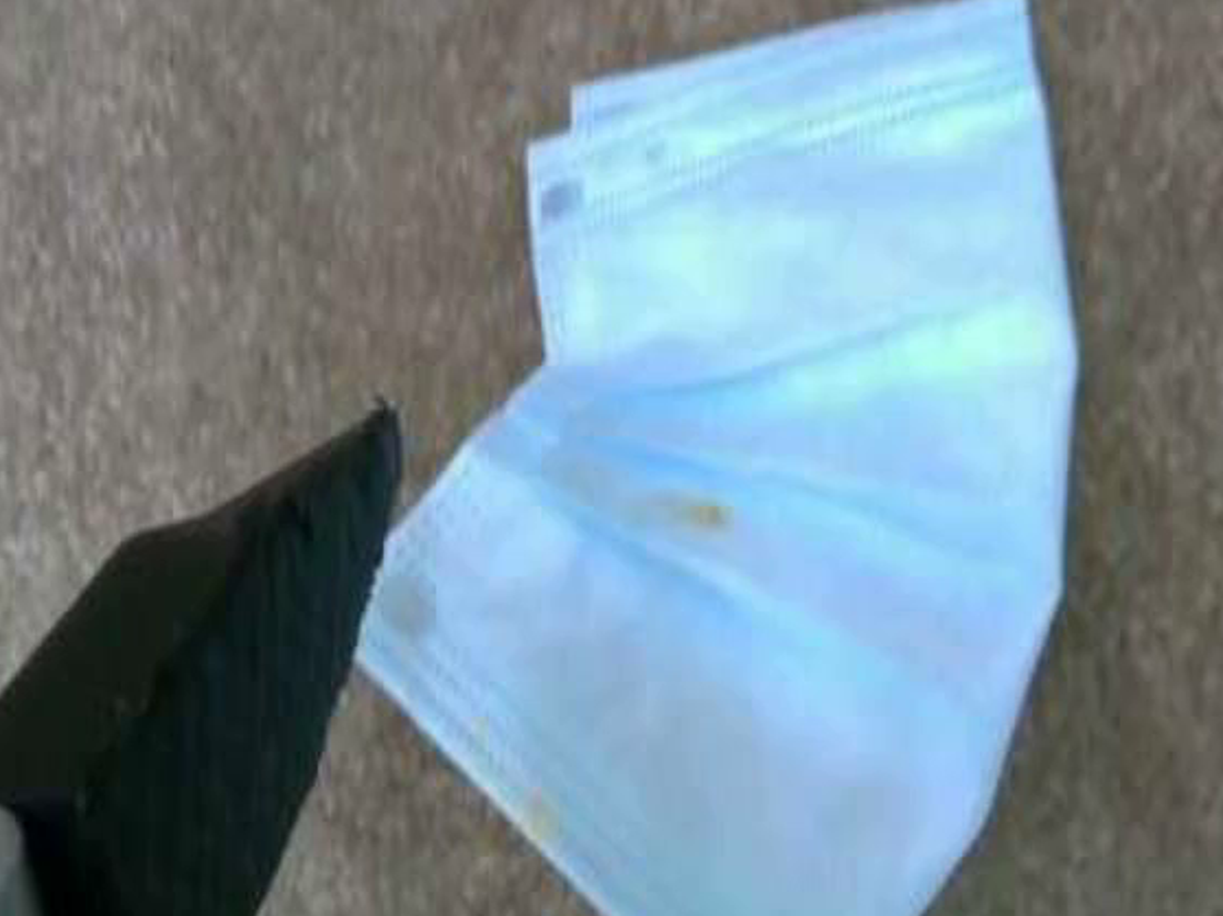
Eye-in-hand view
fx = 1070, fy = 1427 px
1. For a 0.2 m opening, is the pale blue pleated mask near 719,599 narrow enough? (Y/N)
Y.
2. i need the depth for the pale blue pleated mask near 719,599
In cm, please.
15.9 cm.
